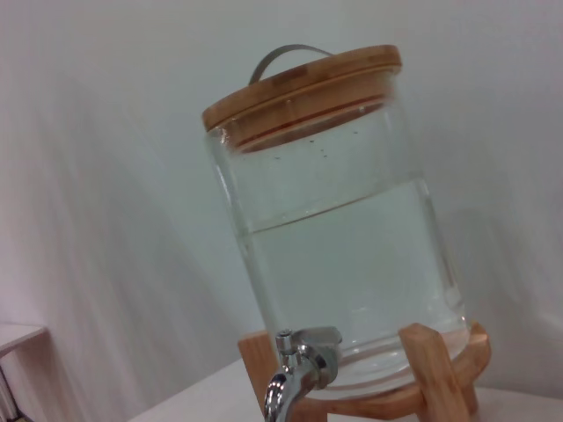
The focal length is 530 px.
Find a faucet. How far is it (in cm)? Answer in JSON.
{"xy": [297, 367], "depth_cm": 34.7}
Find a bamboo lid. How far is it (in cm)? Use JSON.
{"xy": [303, 89], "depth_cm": 31.9}
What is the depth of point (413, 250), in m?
0.350
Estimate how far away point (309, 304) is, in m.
0.357
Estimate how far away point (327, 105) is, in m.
0.323
